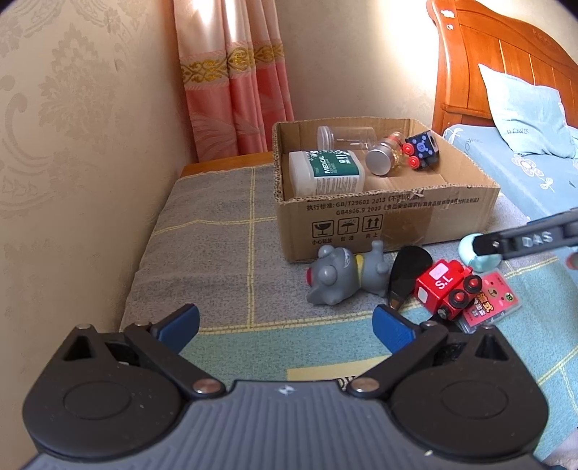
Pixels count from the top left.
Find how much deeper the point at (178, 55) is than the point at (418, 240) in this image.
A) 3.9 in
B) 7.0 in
B
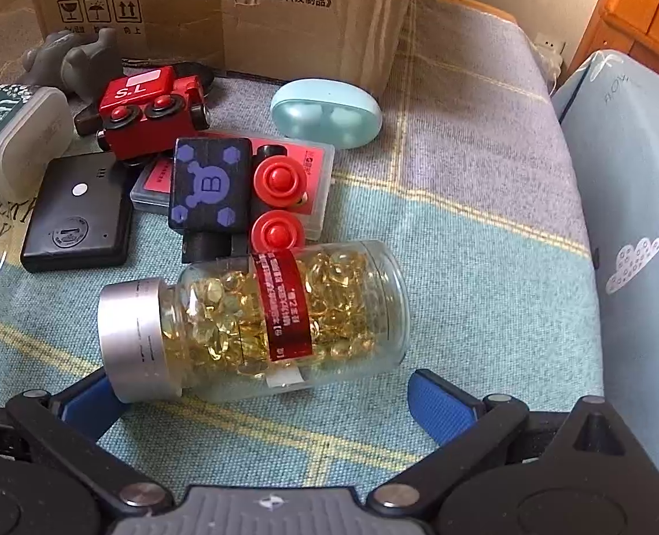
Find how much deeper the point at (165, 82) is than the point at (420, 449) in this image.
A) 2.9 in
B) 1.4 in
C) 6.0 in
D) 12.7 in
B
